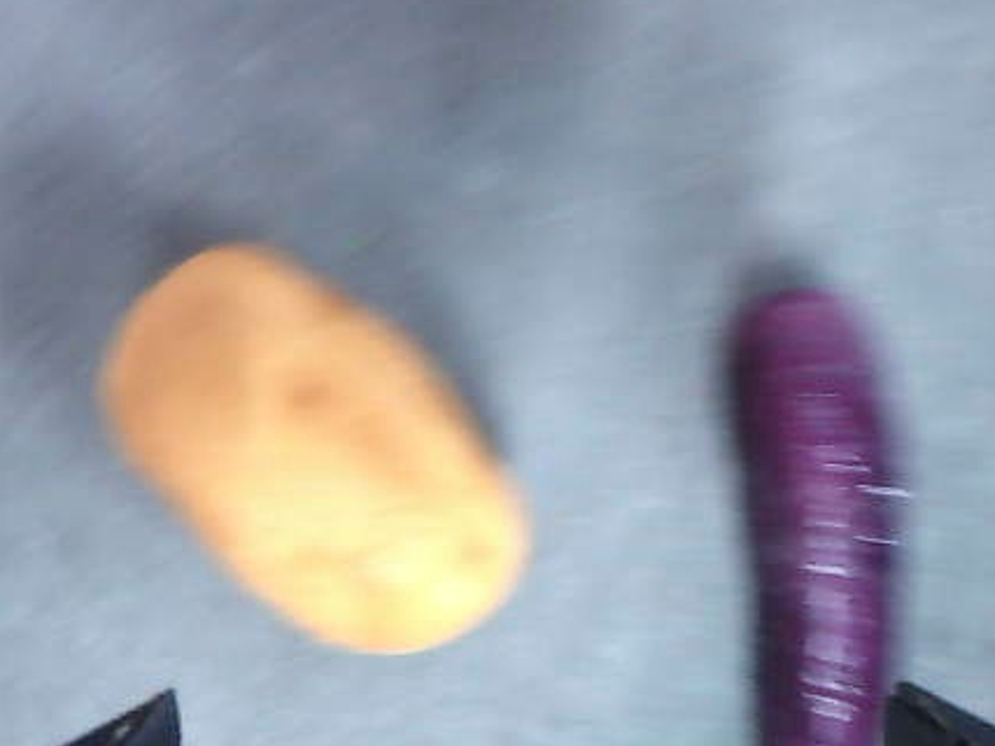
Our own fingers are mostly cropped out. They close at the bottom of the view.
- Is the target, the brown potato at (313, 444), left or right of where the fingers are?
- Left
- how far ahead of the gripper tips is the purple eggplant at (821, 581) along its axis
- Approximately 12.6 centimeters
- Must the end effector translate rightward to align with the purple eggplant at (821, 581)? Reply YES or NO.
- YES
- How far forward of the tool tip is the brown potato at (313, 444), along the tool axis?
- Approximately 7.2 centimeters
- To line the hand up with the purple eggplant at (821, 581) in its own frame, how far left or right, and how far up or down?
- 7.1 centimeters right / 3.7 centimeters down
